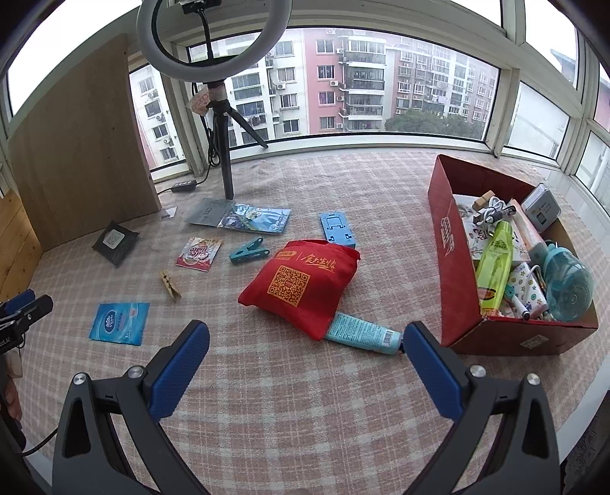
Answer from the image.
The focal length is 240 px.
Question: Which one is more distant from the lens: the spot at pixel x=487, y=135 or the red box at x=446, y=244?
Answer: The spot at pixel x=487, y=135.

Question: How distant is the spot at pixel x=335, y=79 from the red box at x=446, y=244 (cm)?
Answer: Around 43.6 cm.

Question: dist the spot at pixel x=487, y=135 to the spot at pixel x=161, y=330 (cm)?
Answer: Around 96.9 cm.

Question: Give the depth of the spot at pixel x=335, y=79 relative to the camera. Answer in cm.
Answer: Around 42.7 cm.

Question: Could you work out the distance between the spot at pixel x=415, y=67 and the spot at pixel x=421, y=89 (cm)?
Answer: Around 6.5 cm.

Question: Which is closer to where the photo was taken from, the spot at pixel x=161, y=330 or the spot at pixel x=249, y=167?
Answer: The spot at pixel x=161, y=330.

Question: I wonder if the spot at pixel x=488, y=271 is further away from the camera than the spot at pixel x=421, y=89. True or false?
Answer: False.

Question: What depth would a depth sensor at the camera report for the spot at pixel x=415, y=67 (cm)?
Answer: Around 39.6 cm.

